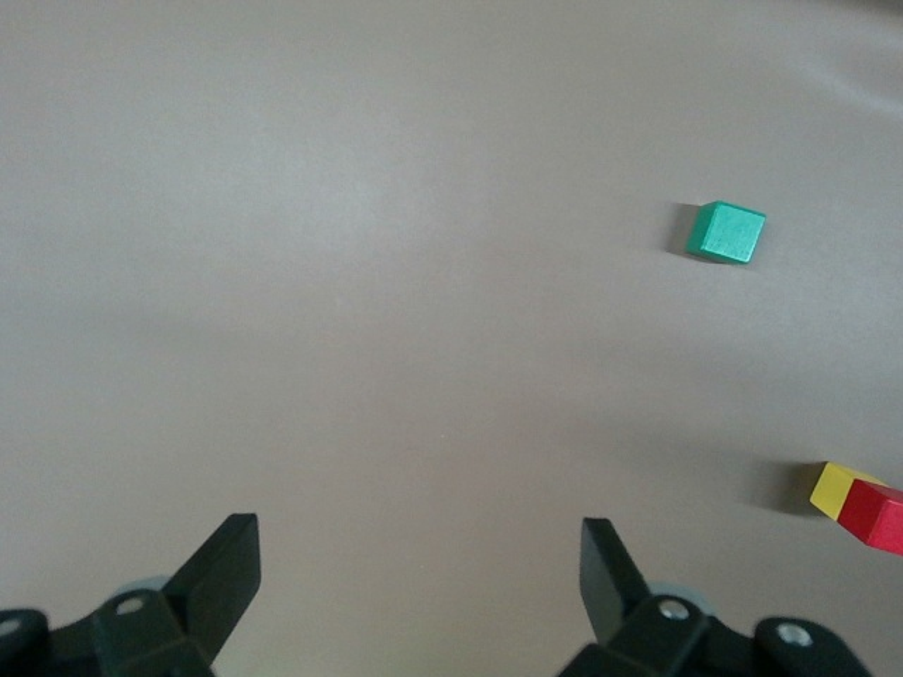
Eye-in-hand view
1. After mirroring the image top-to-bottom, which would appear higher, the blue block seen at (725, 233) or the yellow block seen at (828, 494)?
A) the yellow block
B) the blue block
A
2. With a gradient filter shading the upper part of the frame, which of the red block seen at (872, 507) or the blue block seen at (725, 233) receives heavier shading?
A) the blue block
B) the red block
A
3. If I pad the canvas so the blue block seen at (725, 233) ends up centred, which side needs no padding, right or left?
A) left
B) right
A
